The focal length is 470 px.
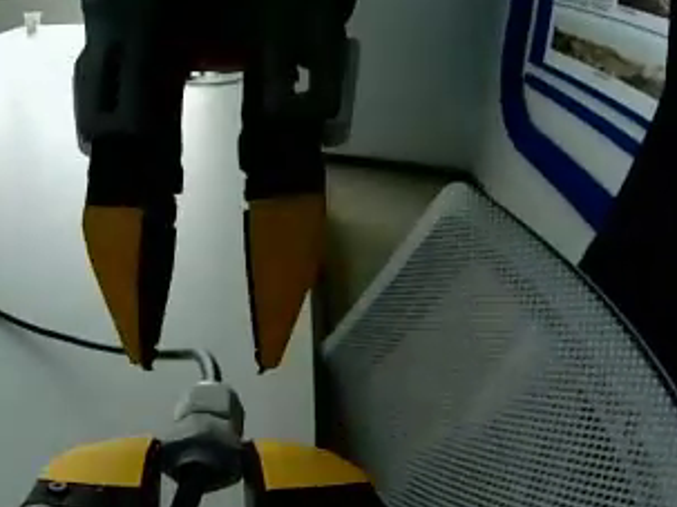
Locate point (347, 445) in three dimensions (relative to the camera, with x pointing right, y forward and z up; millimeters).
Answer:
(12, 305, -129)

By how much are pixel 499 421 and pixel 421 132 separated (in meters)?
2.46

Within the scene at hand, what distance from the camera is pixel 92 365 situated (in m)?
0.29

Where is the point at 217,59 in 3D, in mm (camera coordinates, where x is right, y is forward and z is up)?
(-40, 153, 69)

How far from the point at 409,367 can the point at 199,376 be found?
144mm

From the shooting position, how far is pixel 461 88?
7.742 ft

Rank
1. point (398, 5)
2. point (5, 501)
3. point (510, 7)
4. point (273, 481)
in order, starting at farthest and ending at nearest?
point (398, 5) > point (510, 7) > point (5, 501) > point (273, 481)

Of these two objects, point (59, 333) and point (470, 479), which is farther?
point (59, 333)

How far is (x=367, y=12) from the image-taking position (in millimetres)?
2137

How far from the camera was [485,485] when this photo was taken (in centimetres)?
21.6

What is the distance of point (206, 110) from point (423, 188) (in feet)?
6.64

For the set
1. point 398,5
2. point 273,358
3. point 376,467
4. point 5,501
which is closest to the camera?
point 273,358

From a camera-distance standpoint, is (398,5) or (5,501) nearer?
(5,501)

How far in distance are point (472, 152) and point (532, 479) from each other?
8.471ft

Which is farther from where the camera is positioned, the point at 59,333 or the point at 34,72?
the point at 34,72

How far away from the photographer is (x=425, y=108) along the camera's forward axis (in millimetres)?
2449

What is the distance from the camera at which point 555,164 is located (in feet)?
5.83

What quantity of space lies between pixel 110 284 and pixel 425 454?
8.08 inches

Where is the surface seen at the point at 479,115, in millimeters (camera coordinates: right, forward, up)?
(804, 2445, 724)

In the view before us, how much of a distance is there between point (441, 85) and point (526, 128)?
612 mm

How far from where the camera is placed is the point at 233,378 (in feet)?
1.04

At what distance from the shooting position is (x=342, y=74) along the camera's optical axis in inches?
5.19

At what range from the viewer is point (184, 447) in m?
0.10
